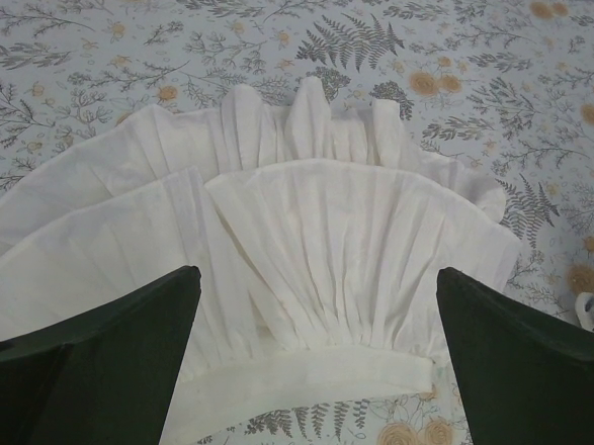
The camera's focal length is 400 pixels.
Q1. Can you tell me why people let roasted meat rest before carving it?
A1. Resting helps the meat hold on to its juices, so less runs out when it is cut.

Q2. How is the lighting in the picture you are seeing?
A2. The lighting is rather dim and even, though the scene is still clear enough to make out.

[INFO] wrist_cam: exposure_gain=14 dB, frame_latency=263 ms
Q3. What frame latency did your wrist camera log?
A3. The logged frame latency was 263 ms.

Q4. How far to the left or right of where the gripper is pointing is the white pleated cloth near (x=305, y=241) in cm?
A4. 1.5cm to the left

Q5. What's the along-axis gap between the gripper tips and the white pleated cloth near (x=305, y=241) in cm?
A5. 14.3cm

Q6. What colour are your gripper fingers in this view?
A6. Black or very dark

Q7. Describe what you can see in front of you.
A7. A white pleated piece of fabric lies spread out on a surface printed with ferns and flowers, with my two gripper fingers at the lower corners.

